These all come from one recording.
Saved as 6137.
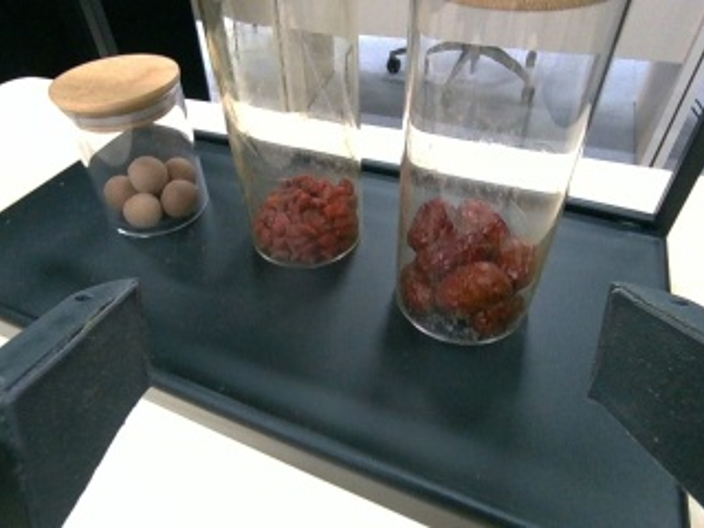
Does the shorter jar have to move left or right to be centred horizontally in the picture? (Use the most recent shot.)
right
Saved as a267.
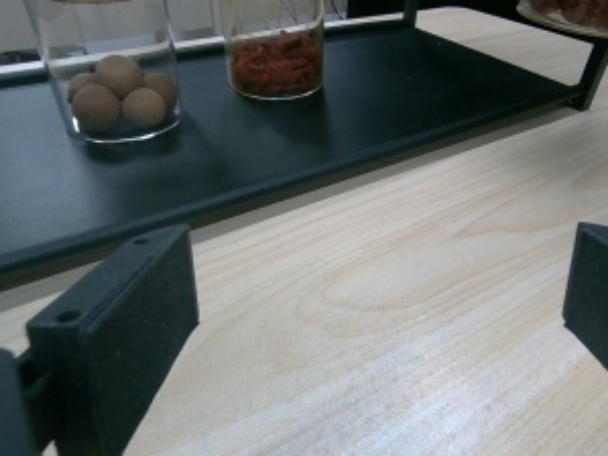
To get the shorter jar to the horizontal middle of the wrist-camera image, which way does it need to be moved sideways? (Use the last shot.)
left
